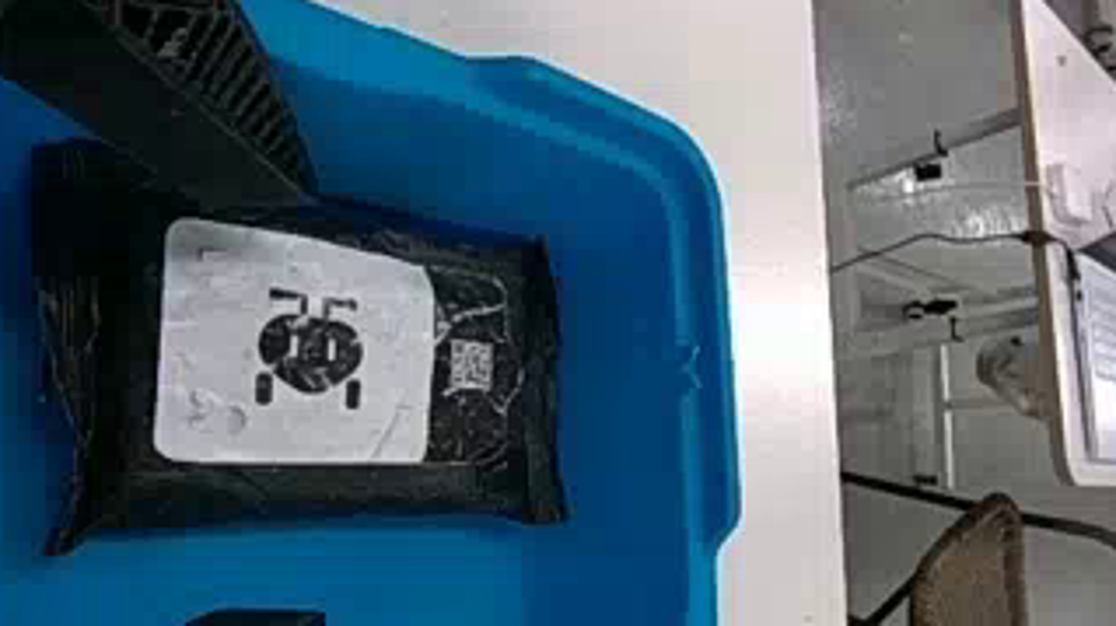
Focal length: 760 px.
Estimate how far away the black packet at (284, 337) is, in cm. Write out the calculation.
Actual span ≈ 13.3 cm
Opposite edges: (48, 348), (558, 325)
Span in the image = √((558 - 48)² + (348 - 325)²) = 511 px
Depth = focal length · actual span / span in the image = 760 · 13.3 / 511 = 19.8 cm
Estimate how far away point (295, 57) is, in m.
0.15
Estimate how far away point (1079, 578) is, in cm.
298.3
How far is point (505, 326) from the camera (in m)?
0.23
